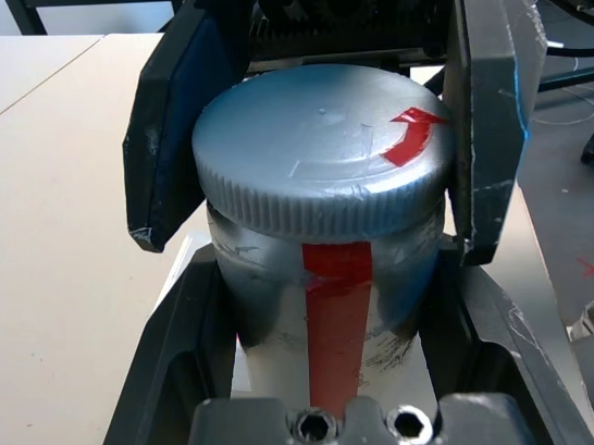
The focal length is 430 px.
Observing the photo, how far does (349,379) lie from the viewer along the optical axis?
0.103 metres

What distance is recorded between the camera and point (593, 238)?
125.1 cm

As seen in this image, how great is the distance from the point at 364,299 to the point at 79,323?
0.871 feet

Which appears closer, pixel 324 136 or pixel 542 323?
pixel 324 136

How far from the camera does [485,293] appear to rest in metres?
0.089

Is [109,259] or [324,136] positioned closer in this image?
[324,136]

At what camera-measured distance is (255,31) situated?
0.141 meters

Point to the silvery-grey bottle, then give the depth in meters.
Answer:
(324, 336), 0.092 meters

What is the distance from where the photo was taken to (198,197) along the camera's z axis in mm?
108

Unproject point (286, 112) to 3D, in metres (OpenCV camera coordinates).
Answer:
(-0.002, -0.023, 0.089)

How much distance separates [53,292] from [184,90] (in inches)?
10.82

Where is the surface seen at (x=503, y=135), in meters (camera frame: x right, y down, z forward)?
(0.038, -0.016, 0.079)

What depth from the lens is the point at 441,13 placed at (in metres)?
0.125

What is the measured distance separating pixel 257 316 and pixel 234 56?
0.079m

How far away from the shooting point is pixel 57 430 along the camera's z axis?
234 millimetres

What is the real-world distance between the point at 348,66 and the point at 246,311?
0.062m

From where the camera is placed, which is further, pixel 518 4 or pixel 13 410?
pixel 13 410

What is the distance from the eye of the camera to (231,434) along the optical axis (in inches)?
2.31
